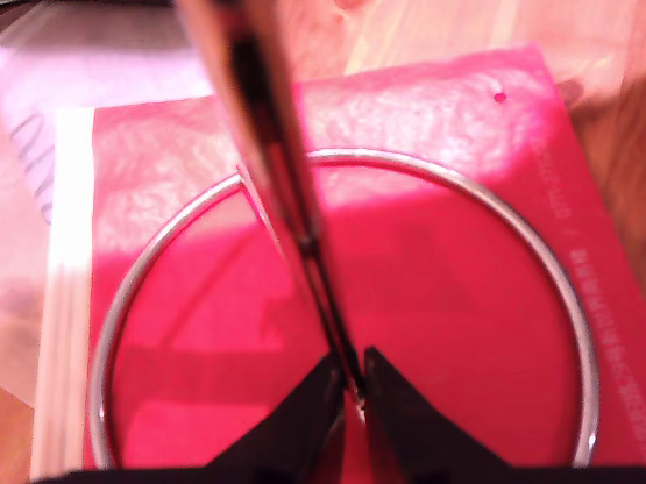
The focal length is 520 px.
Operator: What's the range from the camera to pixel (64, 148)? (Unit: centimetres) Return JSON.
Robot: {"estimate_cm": 18.0}
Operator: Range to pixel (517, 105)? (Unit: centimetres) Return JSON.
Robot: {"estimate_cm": 16.3}
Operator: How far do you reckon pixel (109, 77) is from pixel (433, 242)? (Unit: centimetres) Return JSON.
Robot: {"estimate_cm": 13.0}
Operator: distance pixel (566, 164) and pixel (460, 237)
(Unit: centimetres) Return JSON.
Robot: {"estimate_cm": 3.9}
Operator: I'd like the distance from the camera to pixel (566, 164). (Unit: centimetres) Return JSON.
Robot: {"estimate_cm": 15.3}
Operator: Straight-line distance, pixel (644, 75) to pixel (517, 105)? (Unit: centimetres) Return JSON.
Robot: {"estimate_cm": 4.2}
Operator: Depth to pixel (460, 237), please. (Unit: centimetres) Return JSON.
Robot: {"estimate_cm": 14.9}
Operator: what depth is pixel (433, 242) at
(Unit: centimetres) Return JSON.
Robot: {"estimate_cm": 14.9}
